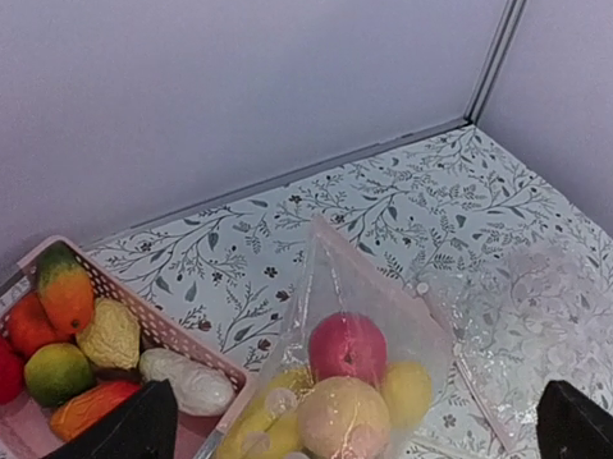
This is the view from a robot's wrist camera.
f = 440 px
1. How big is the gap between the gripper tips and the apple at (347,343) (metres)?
0.301 metres.
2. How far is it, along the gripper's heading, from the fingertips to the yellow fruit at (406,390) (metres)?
0.199 metres.
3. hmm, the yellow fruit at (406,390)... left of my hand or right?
Right.
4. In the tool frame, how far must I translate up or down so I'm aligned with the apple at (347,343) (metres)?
0.203 metres down.
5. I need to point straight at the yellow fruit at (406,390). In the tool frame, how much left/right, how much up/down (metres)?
0.047 metres right and 0.245 metres down.
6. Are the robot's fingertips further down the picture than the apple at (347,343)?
Yes.
